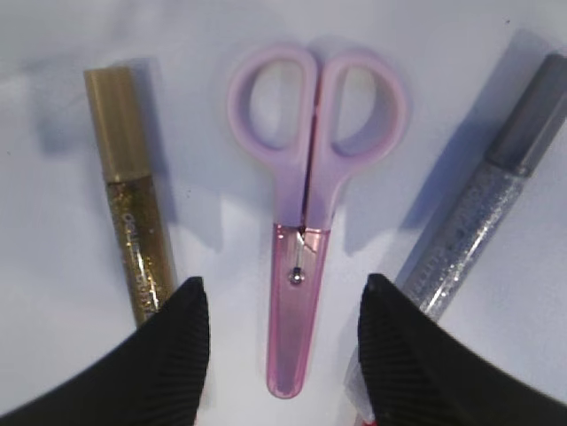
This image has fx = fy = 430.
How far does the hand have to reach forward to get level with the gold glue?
2.2 cm
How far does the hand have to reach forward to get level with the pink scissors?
2.7 cm
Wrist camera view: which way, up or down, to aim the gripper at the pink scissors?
up
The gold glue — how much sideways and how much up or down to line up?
left by 4.5 cm, then up by 0.9 cm
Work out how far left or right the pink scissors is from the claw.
right by 0.9 cm
